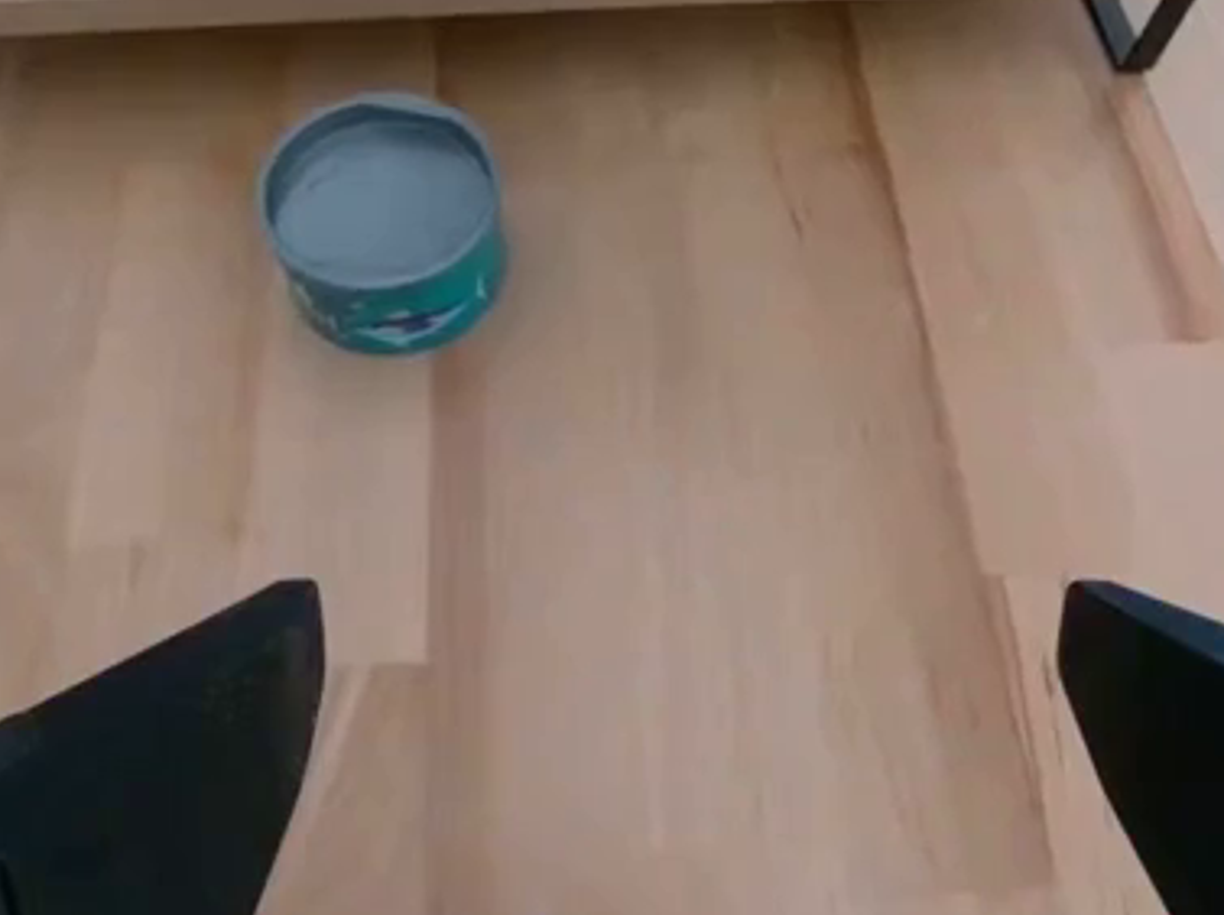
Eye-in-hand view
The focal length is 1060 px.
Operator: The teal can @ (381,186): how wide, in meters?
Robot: 0.059
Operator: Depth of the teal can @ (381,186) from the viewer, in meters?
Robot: 0.281
